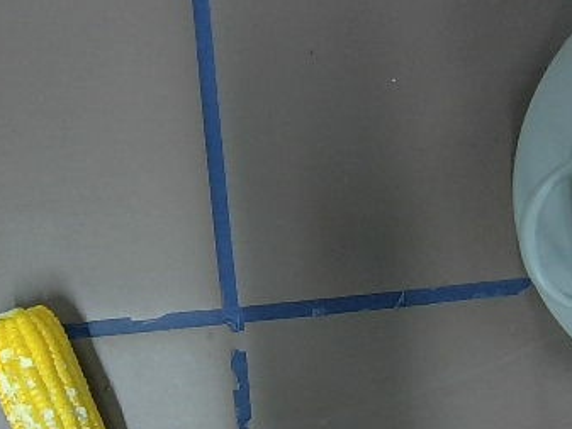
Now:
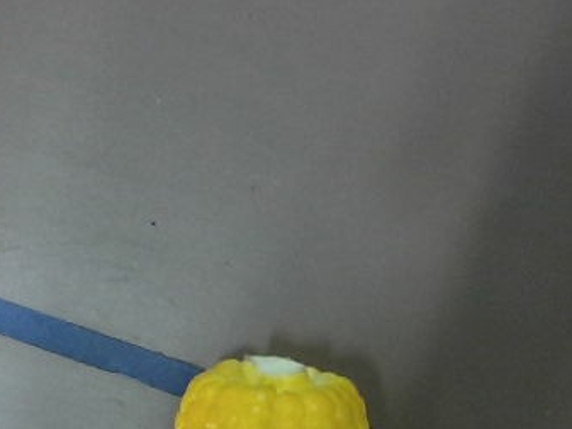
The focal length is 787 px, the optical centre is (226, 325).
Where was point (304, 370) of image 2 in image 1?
[19, 309]
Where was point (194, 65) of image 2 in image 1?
out of view
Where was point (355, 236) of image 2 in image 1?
[28, 245]
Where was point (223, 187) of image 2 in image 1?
out of view
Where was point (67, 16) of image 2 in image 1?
out of view
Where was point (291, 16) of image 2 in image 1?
out of view
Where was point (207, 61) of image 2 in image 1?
out of view
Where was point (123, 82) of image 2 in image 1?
out of view
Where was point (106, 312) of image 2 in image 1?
out of view
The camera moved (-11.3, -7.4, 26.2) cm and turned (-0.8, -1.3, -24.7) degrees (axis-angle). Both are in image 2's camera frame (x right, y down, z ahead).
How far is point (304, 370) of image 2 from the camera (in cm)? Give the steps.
Match in image 1: (19, 309)
Lens distortion: small
Corrected for the turn = (19, 309) rotated by (0.8, 1.3, 24.7) degrees = (65, 218)
Disparity in x = 65 - 304 = -239 px
Pixels from centre = 65 - 226 = -161 px
Depth = (focal length * move right - pixels from centre * move ahead) / disparity = (787 * (-11.3) - (-161) * 26.2) / (-239) = (-8893.1 - (-4218.2)) / (-239) = -4674.9 / (-239) = 19.6 cm
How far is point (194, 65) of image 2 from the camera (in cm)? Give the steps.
Match in image 1: out of view, so can't triangulate
Estimated depth ~ 21.6 cm
